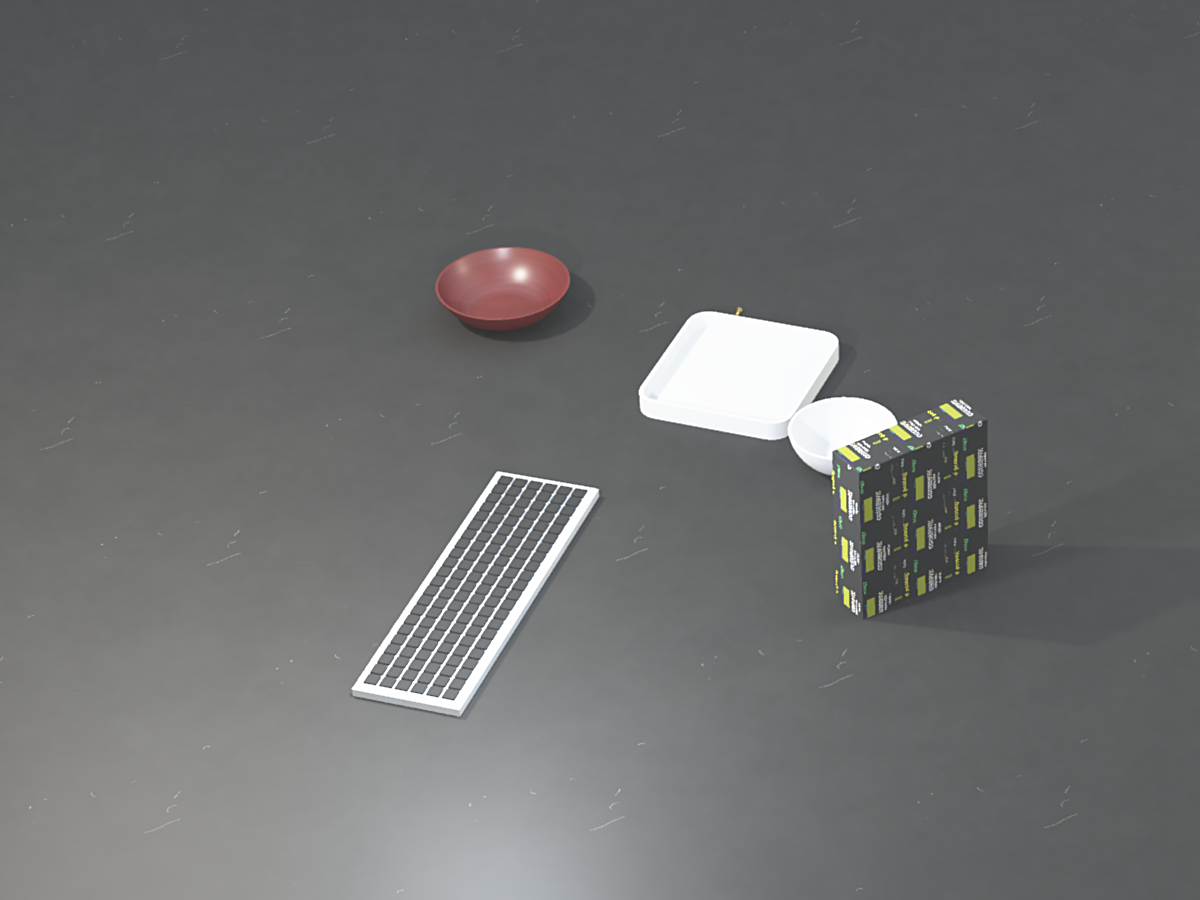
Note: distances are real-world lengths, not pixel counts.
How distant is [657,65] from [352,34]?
1.493ft

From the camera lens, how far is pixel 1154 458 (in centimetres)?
481.3

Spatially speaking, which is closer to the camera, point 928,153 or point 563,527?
point 563,527

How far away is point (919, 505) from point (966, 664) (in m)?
0.19

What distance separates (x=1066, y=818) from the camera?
428.7 centimetres

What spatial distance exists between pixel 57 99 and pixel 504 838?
176.4 cm

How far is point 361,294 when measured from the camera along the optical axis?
5214 millimetres

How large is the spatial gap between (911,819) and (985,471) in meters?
0.47

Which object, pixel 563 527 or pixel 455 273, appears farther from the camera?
pixel 455 273

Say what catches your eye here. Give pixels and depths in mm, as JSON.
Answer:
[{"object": "bowl", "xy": [834, 428], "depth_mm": 4873}, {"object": "keyboard", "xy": [476, 594], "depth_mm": 4644}]

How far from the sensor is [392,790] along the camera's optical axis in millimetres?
4392

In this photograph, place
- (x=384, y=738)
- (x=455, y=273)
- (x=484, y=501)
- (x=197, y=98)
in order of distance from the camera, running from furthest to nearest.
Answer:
(x=197, y=98) → (x=455, y=273) → (x=484, y=501) → (x=384, y=738)

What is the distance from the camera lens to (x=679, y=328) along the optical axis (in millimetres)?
5104

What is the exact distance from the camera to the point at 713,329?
5092mm

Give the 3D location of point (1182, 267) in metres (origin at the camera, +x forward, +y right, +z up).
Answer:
(5.150, 0.741, 0.232)

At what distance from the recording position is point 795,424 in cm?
484.2

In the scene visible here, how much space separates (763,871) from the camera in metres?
4.25

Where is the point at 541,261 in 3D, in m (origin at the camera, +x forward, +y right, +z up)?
(5.186, -0.075, 0.241)
